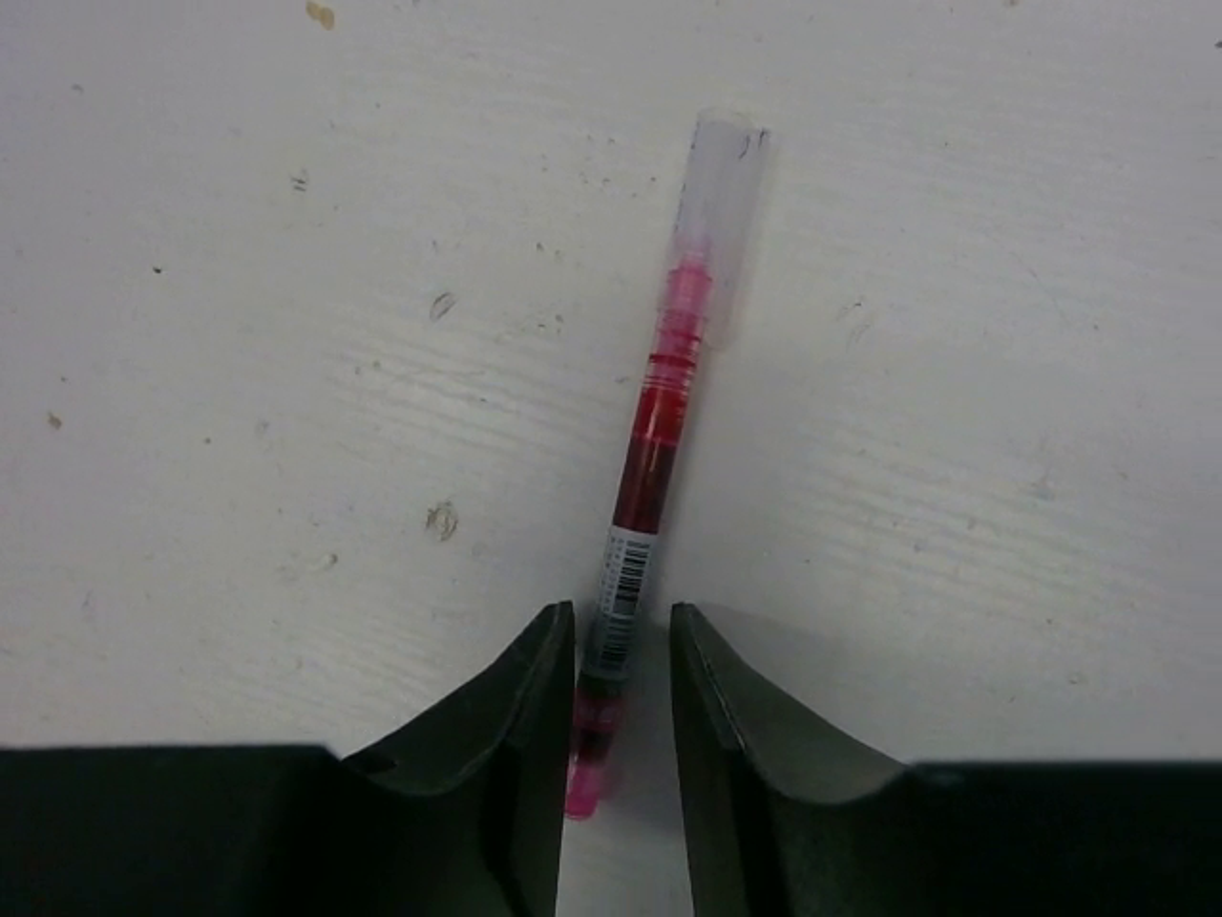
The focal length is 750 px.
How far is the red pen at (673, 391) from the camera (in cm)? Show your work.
Actual size ≈ 14.4 cm
Edge pixels: (577, 816), (736, 117)
Apparent size = √((736 - 577)² + (816 - 117)²) = 717 px
Depth = focal length · actual size / apparent size = 750 · 14.4 / 717 = 15.1 cm
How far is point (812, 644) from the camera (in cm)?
14.8
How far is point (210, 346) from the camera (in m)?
0.165
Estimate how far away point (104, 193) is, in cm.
16.9
